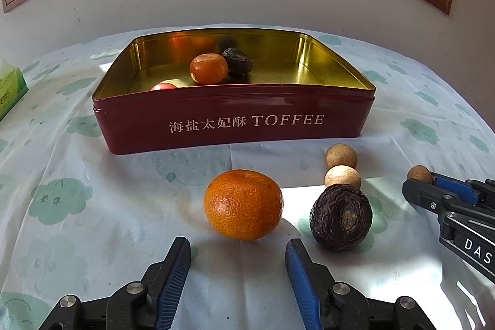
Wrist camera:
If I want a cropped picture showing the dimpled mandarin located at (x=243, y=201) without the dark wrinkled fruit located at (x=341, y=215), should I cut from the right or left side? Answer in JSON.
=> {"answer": "right"}
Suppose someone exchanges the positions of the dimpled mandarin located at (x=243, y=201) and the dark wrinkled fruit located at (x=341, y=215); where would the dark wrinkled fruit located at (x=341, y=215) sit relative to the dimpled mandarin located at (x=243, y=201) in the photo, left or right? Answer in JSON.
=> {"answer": "left"}
